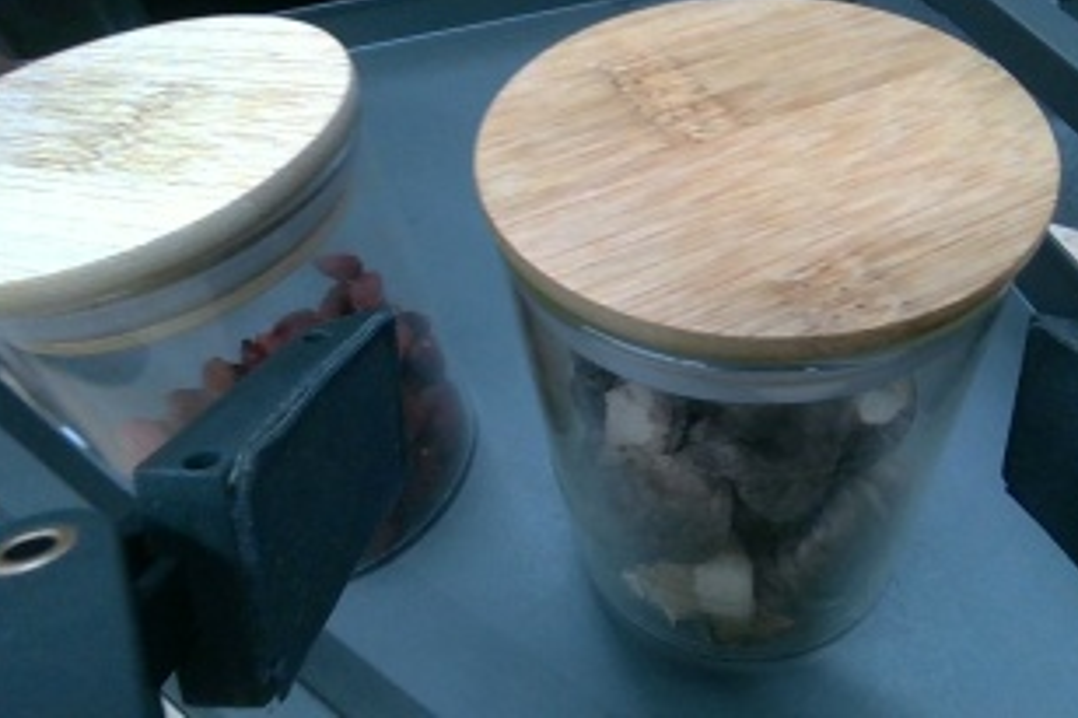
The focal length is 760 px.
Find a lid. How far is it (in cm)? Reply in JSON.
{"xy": [768, 166], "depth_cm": 8.6}
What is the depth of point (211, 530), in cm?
6.1
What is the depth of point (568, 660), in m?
0.14
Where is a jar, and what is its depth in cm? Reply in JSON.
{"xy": [148, 225], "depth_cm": 8.9}
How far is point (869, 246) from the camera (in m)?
0.08
